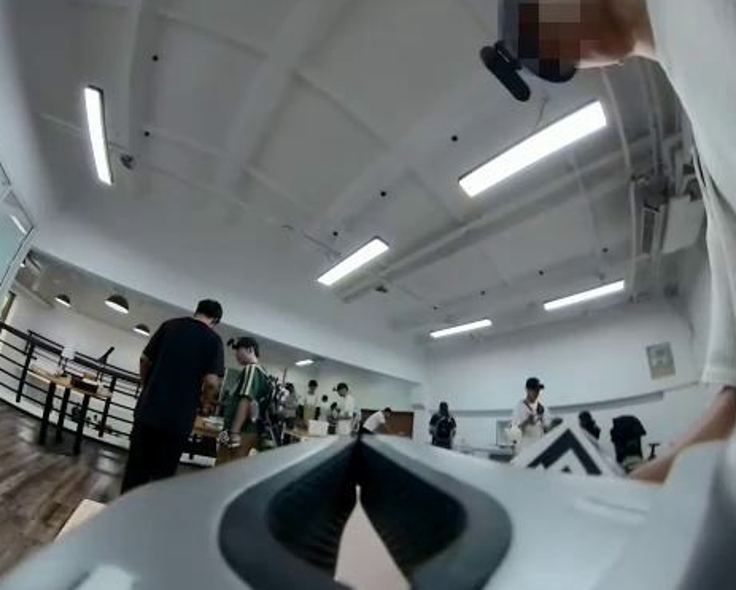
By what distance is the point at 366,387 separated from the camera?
5450mm

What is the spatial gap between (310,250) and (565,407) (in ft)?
17.134

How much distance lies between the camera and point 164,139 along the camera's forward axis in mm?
2057

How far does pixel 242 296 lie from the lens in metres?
3.446

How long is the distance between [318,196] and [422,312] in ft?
10.101

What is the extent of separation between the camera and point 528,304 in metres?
4.066

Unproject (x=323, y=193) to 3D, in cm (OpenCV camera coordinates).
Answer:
(-54.7, -129.7, 290.1)

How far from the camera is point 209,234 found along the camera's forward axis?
3343mm

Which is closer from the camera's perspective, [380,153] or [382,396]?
[380,153]

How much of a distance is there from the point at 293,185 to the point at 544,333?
503.5 cm

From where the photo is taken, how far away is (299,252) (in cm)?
389.3

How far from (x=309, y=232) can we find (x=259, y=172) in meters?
1.118

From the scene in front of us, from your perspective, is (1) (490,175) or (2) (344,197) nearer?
(1) (490,175)

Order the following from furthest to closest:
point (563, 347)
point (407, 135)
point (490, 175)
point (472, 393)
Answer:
point (472, 393) > point (563, 347) > point (407, 135) > point (490, 175)

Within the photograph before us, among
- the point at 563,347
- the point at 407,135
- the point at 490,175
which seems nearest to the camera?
the point at 490,175

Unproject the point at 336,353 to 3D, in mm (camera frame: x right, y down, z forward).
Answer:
(-574, 1074, 4243)

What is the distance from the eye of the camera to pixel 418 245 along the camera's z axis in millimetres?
3402

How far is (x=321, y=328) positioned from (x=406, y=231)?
2222 millimetres

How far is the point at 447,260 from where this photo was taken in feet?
11.487

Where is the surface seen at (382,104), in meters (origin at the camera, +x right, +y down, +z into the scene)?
(0.158, -1.787, 1.949)

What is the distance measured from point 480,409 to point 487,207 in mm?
3873

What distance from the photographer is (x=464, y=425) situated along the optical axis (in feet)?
14.583

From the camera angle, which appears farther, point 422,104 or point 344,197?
point 344,197
